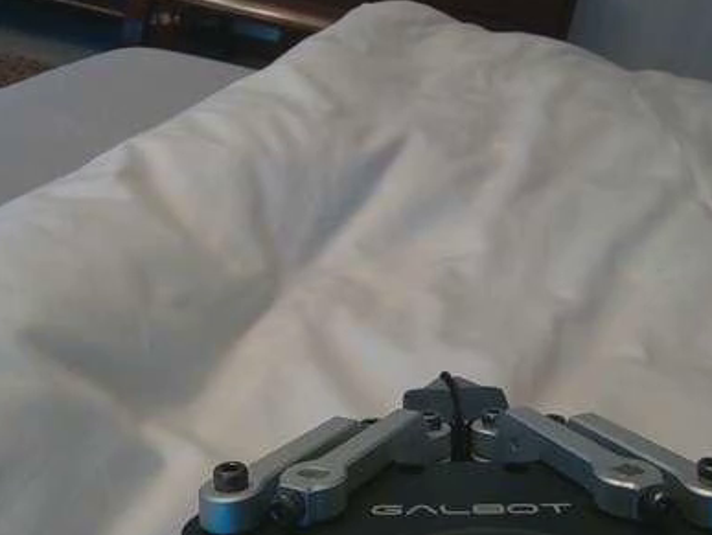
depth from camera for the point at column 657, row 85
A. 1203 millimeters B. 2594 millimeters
A.

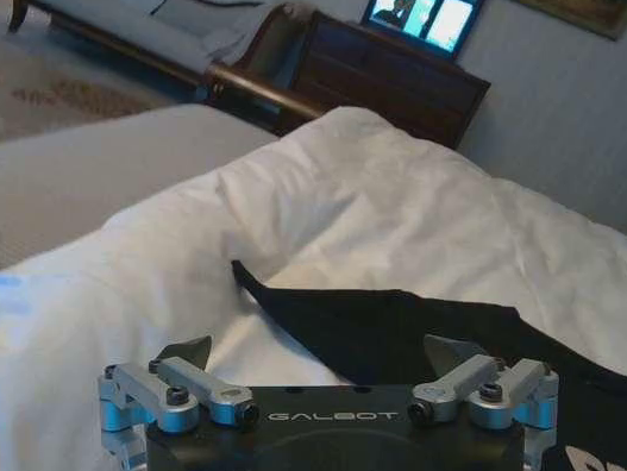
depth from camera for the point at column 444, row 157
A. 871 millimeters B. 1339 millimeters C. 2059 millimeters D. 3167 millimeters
B.

